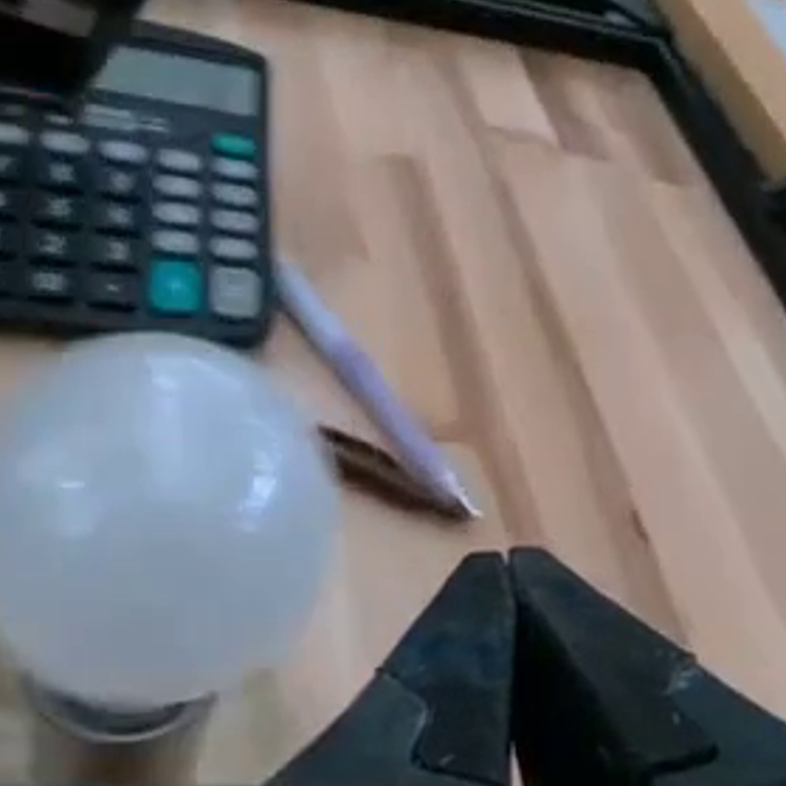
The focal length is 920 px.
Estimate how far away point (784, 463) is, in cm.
40.5
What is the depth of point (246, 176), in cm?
37.4
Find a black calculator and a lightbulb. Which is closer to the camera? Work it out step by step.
Black calculator: pixel (114, 195), depth ≈ 34.9 cm
Lightbulb: pixel (150, 522), depth ≈ 13.3 cm
Compare the depths: 13.3 < 34.9
Answer: lightbulb
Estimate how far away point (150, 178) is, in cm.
36.0
